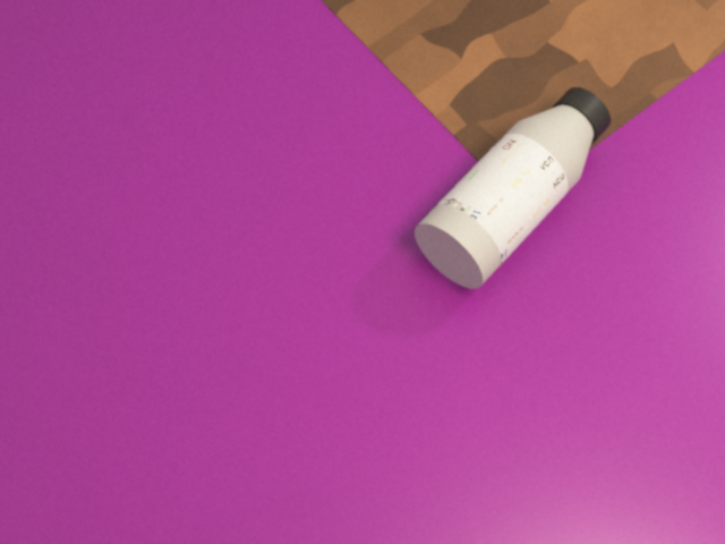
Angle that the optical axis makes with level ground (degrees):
64
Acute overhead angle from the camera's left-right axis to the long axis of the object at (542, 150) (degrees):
49
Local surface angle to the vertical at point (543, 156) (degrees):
76
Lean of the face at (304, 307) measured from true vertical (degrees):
90
